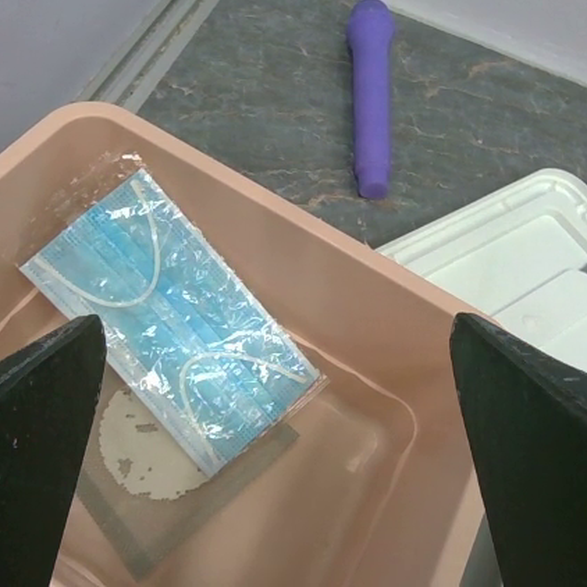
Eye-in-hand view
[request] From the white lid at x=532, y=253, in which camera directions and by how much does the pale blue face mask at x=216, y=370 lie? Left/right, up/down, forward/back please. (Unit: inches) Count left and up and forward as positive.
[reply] [10, -3, -6]
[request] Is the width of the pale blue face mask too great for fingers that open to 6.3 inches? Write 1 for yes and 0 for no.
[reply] 0
